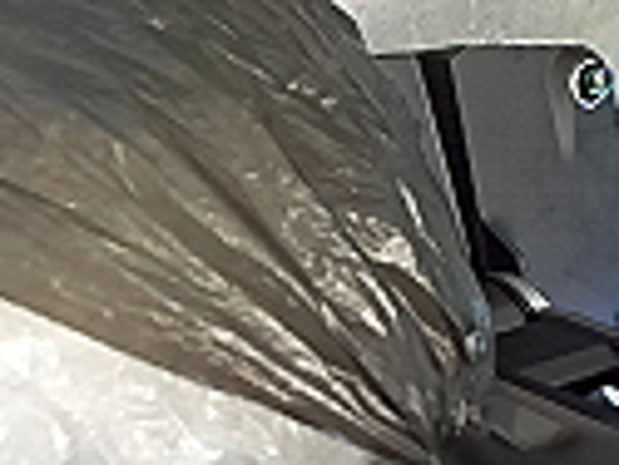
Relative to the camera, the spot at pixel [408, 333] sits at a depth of 5 in.
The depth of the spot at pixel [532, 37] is 34 in.
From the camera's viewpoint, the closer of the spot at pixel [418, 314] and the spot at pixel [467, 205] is the spot at pixel [418, 314].
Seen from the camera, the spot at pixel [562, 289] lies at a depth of 20 in.
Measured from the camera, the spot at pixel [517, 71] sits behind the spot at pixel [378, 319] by 15 in.
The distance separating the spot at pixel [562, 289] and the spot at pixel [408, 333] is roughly 18 in.
